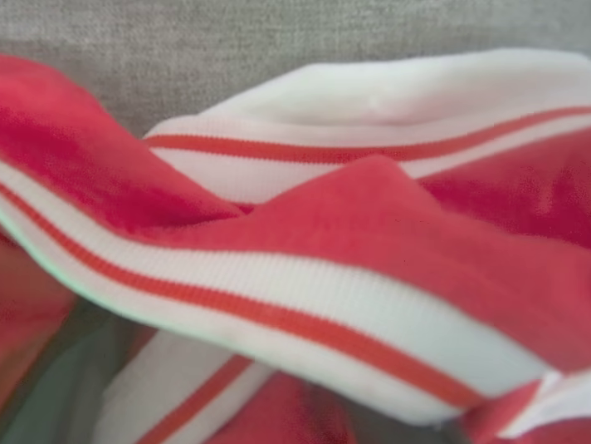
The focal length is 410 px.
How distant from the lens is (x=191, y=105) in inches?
3.60

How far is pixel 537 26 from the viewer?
3.83 inches

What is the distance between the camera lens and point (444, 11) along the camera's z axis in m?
0.09

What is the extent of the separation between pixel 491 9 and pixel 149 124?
3.26 inches

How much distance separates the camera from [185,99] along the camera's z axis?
0.09 metres

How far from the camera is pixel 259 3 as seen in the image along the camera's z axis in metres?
0.09

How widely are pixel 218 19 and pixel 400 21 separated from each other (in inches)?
1.63

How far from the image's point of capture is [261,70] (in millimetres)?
92

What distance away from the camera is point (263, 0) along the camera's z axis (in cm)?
9.0

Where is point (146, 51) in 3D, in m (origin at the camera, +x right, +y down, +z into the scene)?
(-0.035, -0.040, 0.089)

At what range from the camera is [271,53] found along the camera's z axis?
0.300 feet

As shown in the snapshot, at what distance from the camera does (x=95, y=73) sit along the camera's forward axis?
0.09m

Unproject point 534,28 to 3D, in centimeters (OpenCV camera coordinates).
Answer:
(5.4, -4.4, 9.7)

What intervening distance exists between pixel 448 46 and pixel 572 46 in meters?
0.03

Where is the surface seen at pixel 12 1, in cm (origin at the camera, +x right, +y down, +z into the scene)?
(-6.8, -5.4, 8.4)
